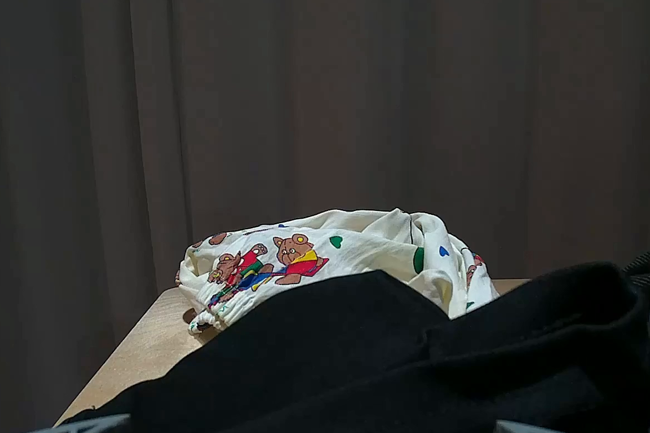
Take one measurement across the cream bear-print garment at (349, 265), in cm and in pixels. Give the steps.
Real size ~ 23.8 cm
Opposite edges: (176, 275), (481, 259)
Size in pixels = sqrt((481 - 176)**2 + (275 - 259)**2) = 305 px
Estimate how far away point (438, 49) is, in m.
0.963
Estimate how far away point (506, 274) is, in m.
1.069
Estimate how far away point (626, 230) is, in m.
1.024
